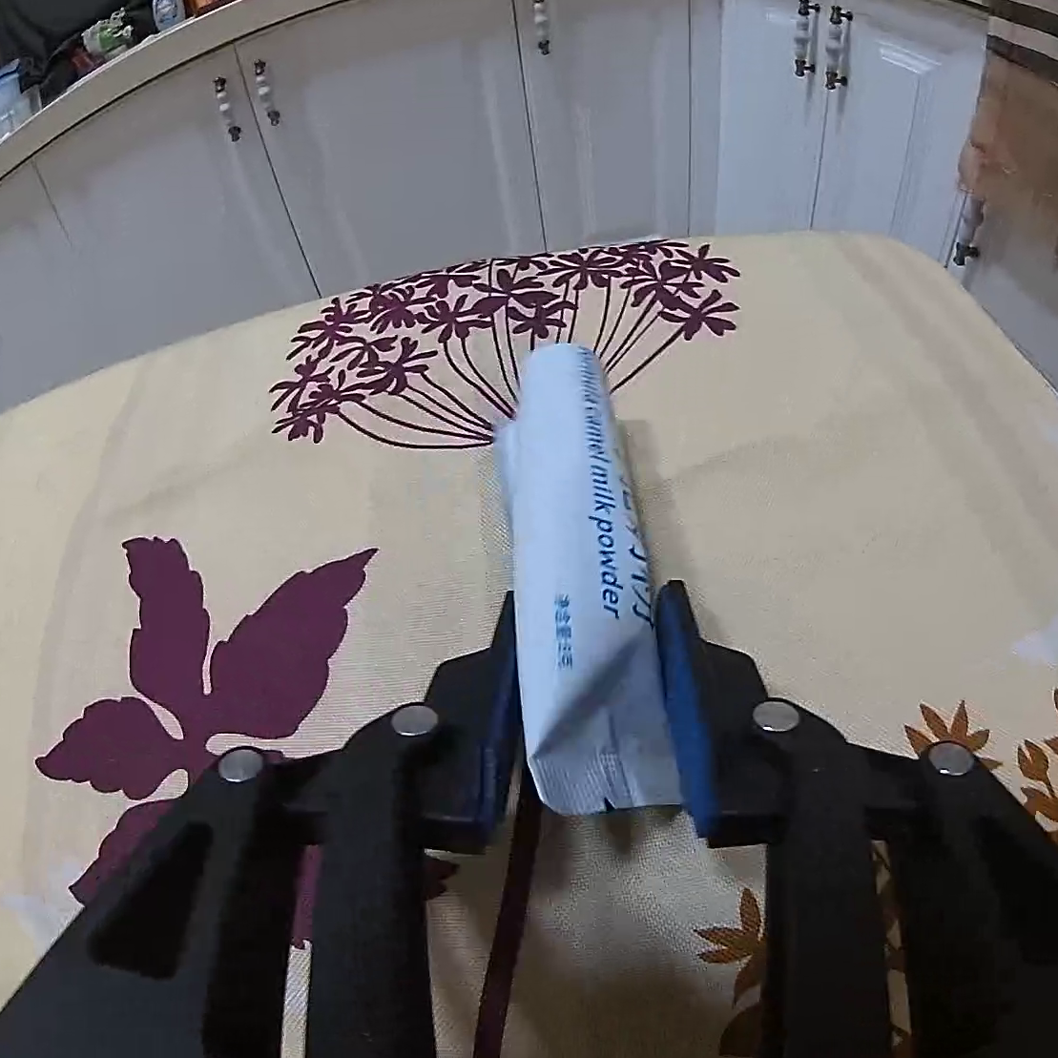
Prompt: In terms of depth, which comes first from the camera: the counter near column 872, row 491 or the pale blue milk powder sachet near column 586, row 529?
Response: The pale blue milk powder sachet, I think.

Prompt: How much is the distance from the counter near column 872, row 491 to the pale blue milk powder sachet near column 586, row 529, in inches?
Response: About 3.2 inches, straight-line.

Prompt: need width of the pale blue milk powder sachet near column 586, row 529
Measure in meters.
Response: roughly 0.026 meters

